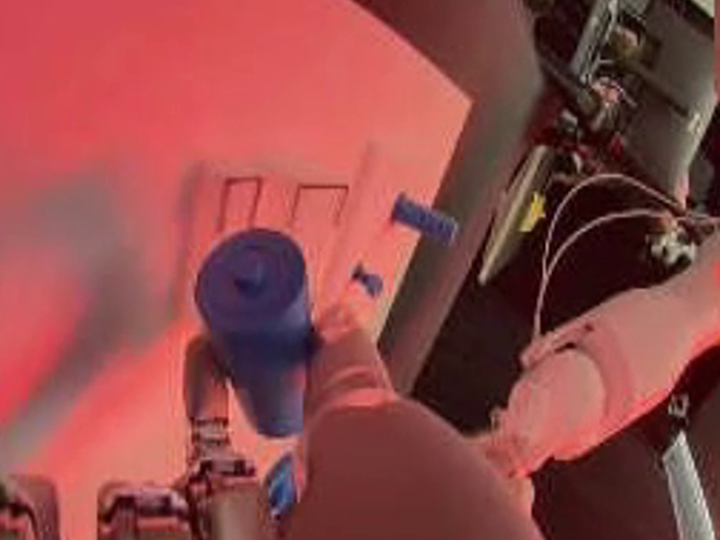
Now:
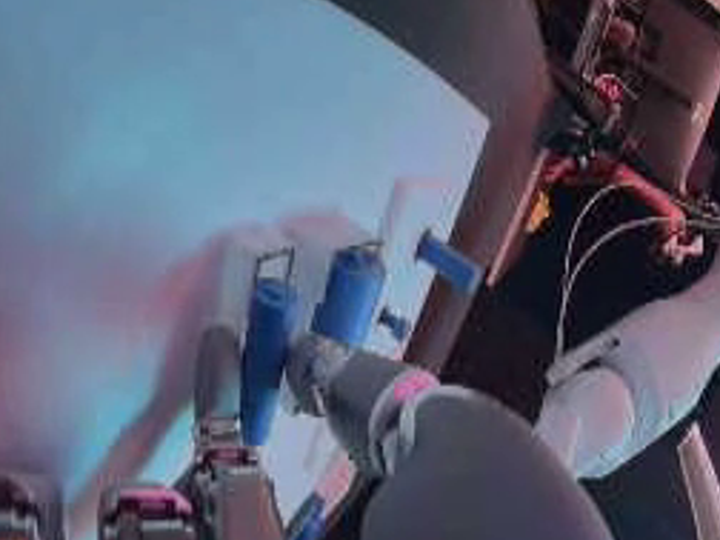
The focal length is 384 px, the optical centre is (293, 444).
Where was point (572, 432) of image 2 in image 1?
[542, 414]
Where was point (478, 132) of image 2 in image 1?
[459, 110]
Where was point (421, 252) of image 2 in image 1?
[397, 213]
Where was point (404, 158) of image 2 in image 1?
[381, 124]
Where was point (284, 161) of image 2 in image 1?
[265, 111]
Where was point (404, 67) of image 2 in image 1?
[381, 40]
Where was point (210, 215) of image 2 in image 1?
[198, 150]
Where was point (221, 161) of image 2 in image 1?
[210, 104]
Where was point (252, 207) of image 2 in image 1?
[236, 148]
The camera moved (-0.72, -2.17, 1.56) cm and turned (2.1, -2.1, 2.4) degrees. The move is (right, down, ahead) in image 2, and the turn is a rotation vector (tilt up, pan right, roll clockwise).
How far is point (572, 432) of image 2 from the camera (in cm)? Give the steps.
Same point in image 1: (542, 414)
Lens distortion: too large to triangulate
Depth by eye ≈ 32.0 cm
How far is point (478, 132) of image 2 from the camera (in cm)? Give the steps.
Same point in image 1: (459, 110)
Lens distortion: too large to triangulate
Depth by eye ≈ 24.6 cm
